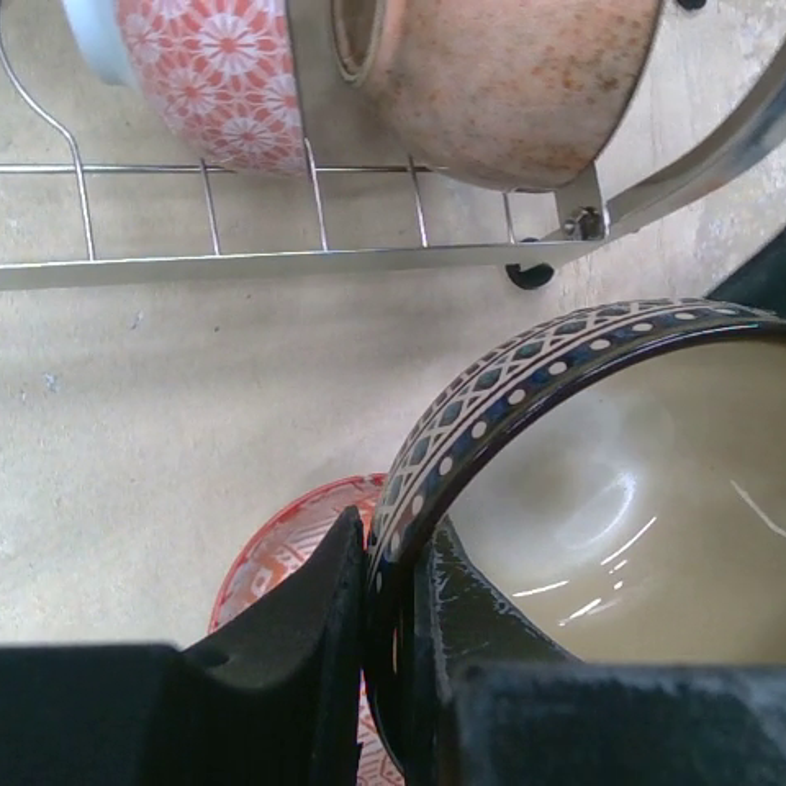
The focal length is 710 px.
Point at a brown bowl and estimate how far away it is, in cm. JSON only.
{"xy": [496, 85], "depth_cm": 18.7}
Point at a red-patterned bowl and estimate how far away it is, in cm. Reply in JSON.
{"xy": [280, 547], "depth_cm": 24.0}
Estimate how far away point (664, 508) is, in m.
0.161
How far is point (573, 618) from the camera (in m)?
0.165
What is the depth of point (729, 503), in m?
0.159
